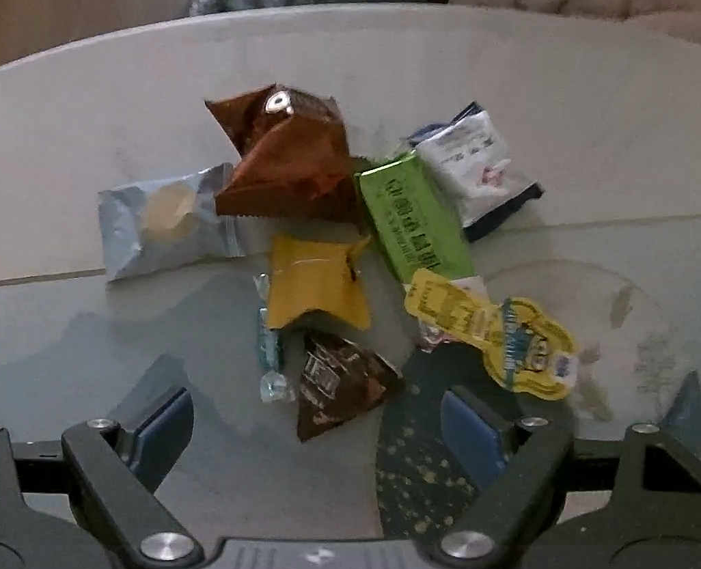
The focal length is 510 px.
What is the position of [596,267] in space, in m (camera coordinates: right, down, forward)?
(0.162, -0.011, 0.309)

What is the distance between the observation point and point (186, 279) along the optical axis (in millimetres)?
277

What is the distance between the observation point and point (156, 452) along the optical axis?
10.5 centimetres

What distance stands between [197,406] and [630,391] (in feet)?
0.866

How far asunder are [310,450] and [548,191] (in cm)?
22.1

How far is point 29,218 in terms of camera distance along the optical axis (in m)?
0.274

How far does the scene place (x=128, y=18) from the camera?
1.193 meters

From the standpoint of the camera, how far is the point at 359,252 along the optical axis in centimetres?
27.6

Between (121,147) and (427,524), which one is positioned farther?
(121,147)

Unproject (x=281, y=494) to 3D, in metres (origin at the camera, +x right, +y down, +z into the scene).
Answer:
(-0.035, 0.111, 0.253)

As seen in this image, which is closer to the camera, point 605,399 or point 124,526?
point 124,526

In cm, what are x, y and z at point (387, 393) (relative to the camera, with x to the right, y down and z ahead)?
(2.0, 5.8, 26.6)

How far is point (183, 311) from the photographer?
27.2cm

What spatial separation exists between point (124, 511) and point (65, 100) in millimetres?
324

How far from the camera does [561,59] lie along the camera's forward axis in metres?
0.354

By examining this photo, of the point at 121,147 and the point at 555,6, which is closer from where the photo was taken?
the point at 121,147

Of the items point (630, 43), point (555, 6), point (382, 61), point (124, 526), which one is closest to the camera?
point (124, 526)

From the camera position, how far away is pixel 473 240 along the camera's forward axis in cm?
29.6

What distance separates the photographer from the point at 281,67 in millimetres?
320

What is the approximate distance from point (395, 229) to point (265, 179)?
7.7 cm

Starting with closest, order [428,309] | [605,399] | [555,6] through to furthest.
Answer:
[428,309]
[605,399]
[555,6]

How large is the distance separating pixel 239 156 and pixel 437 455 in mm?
209

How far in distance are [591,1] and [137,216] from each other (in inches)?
24.37
